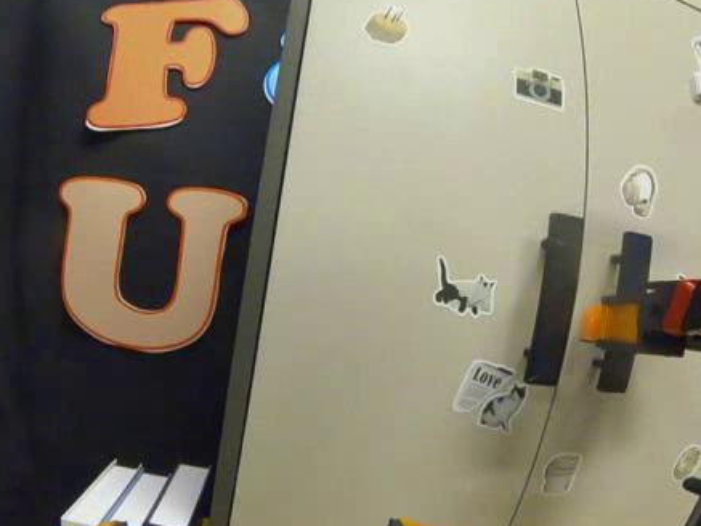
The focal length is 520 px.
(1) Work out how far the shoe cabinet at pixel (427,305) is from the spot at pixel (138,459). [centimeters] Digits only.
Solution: 73.7
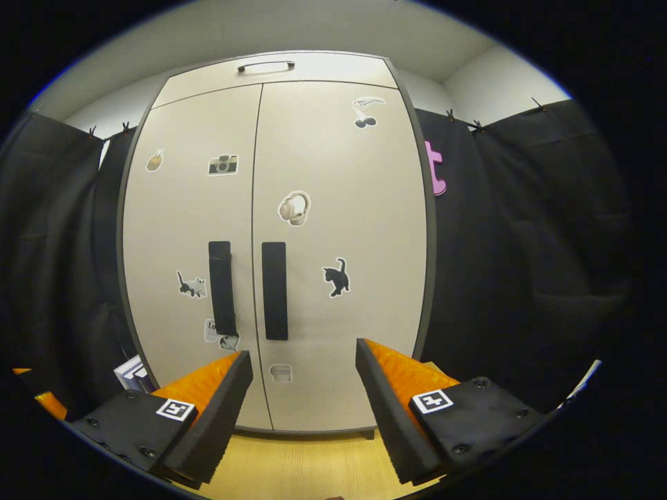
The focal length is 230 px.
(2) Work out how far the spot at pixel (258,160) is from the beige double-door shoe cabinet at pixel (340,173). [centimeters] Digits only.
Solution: 12.3
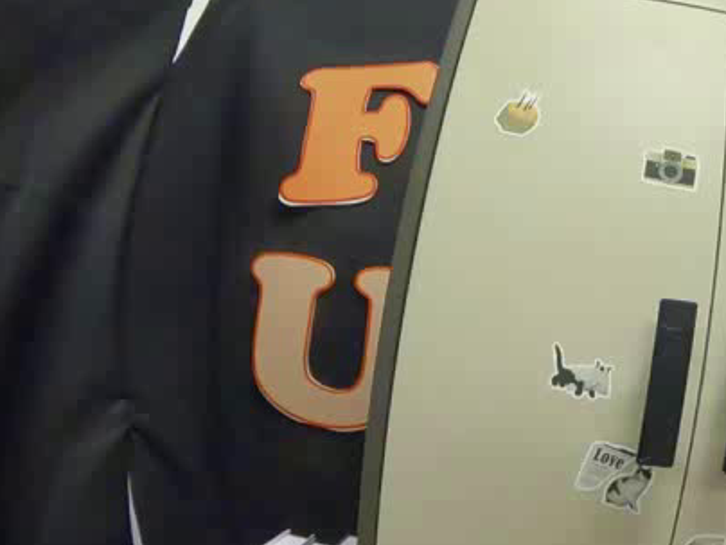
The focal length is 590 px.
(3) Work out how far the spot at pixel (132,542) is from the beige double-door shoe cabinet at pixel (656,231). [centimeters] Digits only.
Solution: 116.5
